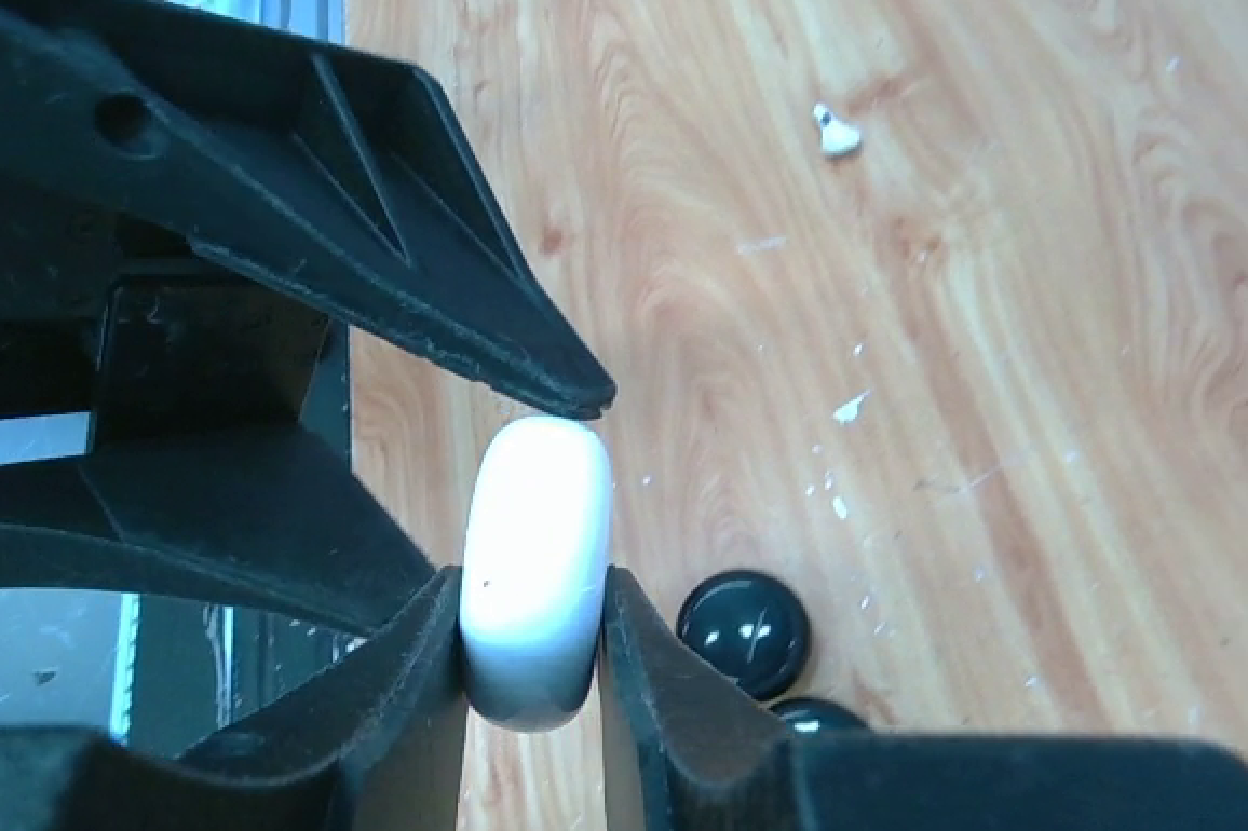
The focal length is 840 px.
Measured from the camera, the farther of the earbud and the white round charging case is the earbud.
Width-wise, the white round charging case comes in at 0.8 inches.
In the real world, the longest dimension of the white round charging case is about 1.8 inches.
